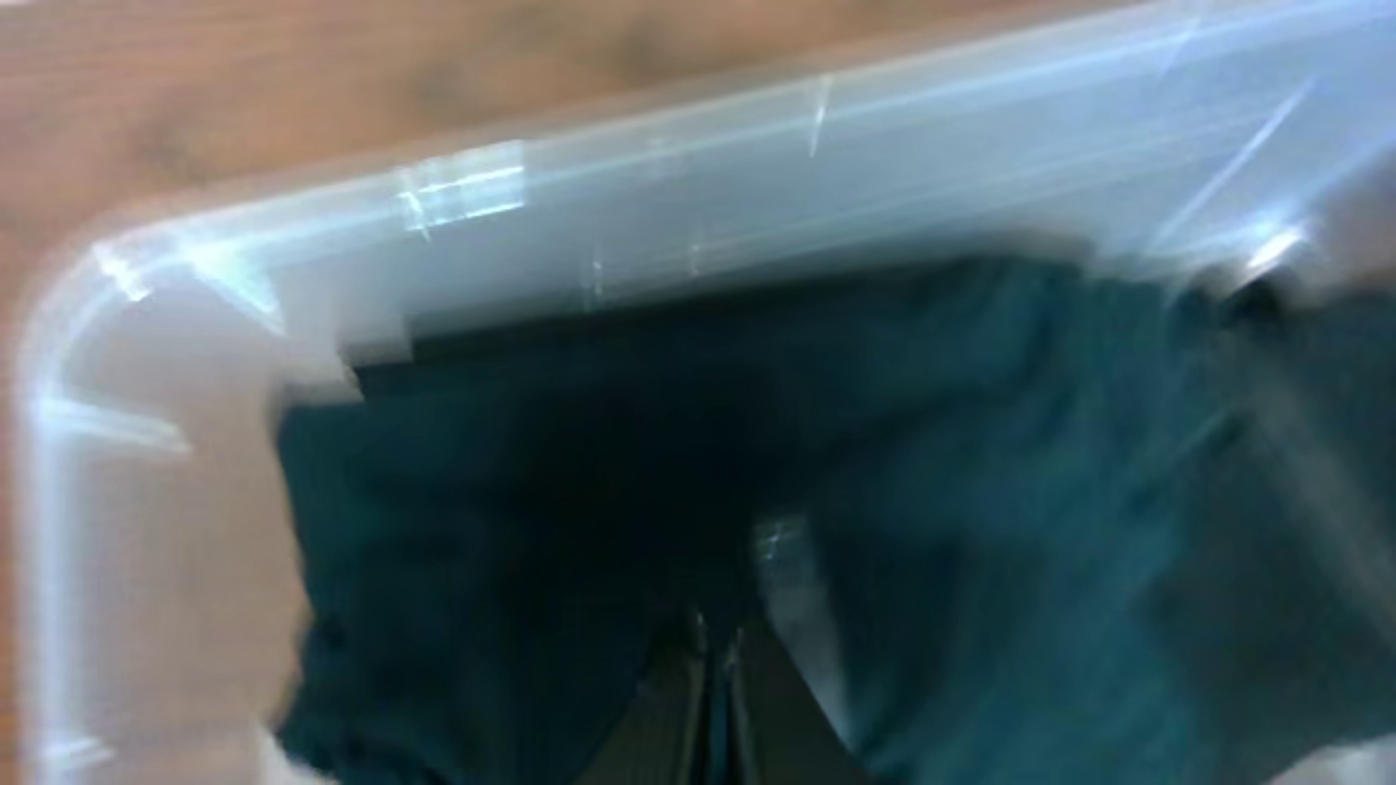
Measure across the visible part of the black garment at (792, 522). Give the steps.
Actual size ~ 23.8 cm
Edge pixels: (297, 522), (1272, 522)
Apparent size = 1272 - 297 = 975 px
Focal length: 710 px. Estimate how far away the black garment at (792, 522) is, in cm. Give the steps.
Depth = focal length * actual size / apparent size = 710 * 23.8 / 975 = 17.3 cm
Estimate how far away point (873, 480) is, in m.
0.16
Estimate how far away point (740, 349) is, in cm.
16.9
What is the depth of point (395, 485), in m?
0.15
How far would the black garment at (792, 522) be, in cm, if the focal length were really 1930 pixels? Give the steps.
Depth = focal length * actual size / apparent size = 1930 * 23.8 / 975 = 47.1 cm
